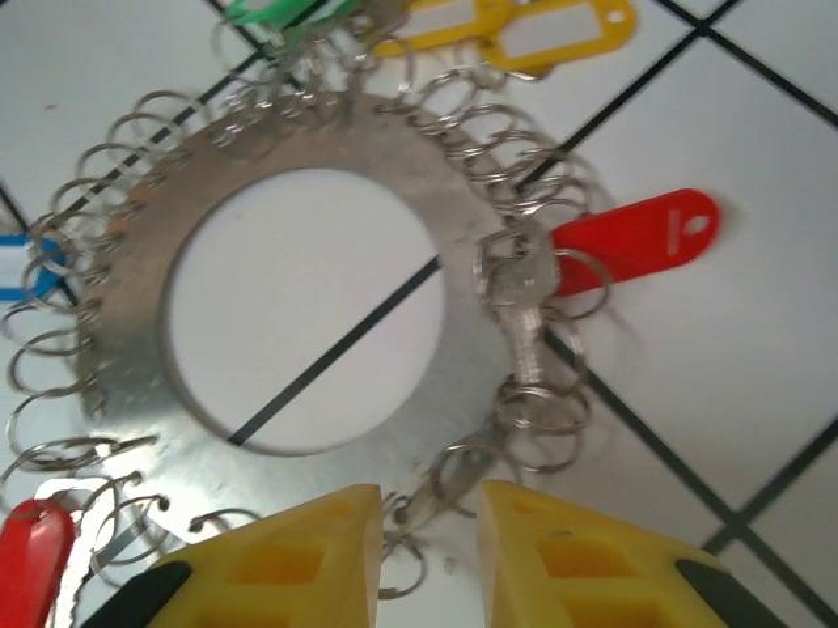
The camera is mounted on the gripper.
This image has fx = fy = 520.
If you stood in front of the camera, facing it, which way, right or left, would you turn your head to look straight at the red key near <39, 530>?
right

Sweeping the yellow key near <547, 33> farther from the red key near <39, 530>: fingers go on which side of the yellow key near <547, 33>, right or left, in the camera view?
left

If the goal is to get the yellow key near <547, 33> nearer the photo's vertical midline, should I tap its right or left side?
right

